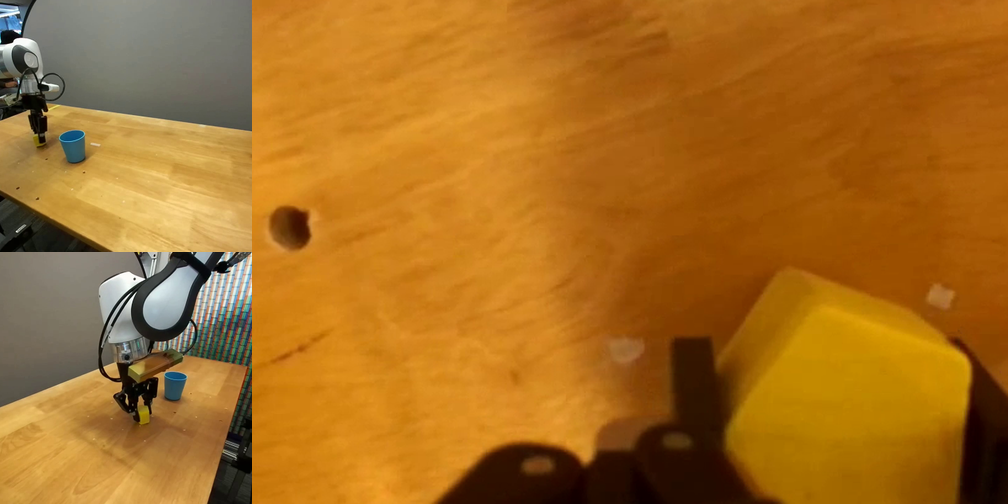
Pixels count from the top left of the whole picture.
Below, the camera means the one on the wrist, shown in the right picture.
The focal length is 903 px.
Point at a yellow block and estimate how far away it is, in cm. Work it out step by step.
Position in the image: (855, 423)
Opposite edges: (728, 401), (963, 428)
Size in the image = √((963 - 728)² + (428 - 401)²) = 237 px
True size ≈ 3.7 cm
Depth = focal length · true size / size in the image = 903 · 3.7 / 237 = 14.1 cm
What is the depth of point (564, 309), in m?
0.18
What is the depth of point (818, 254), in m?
0.17
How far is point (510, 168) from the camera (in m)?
0.17
